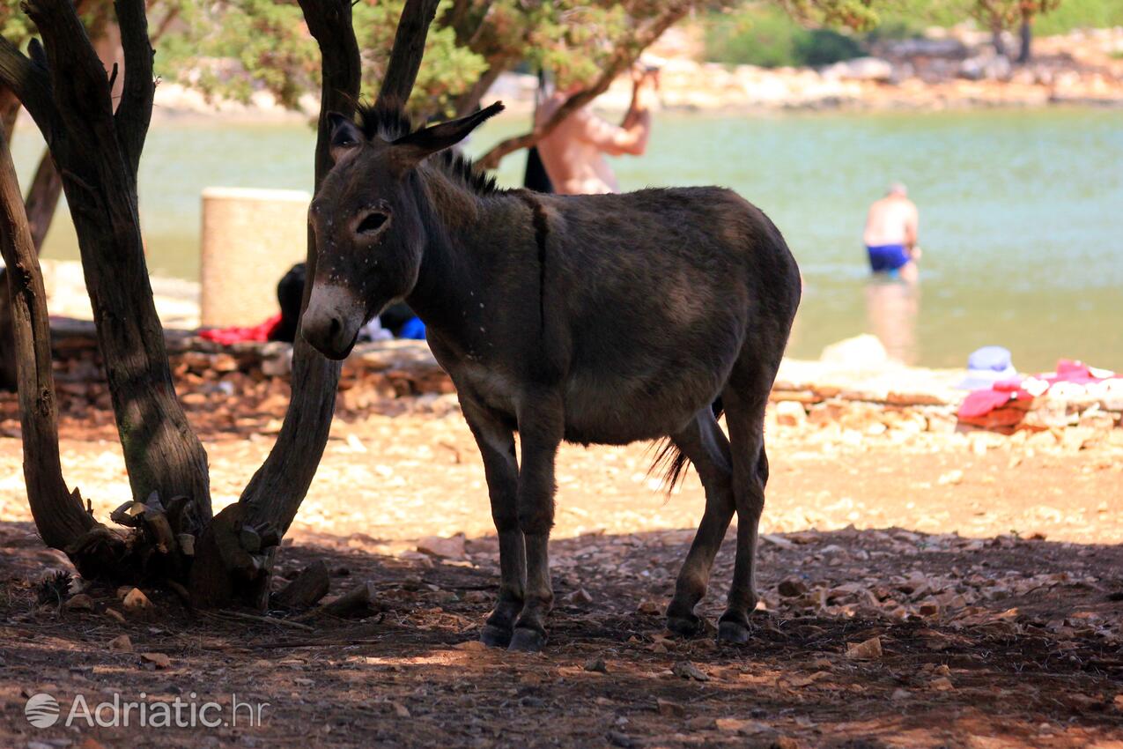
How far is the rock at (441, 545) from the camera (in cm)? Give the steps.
Edge pixels: (416, 548), (465, 546)
Real size ≈ 26.8 cm
Size in the image = √((465 − 416)² + (548 − 546)²) = 49 px
Focal length ≈ 2850 px
Depth = focal length × real size / size in the image = 2850 × 26.8 / 49 = 1558.8 cm
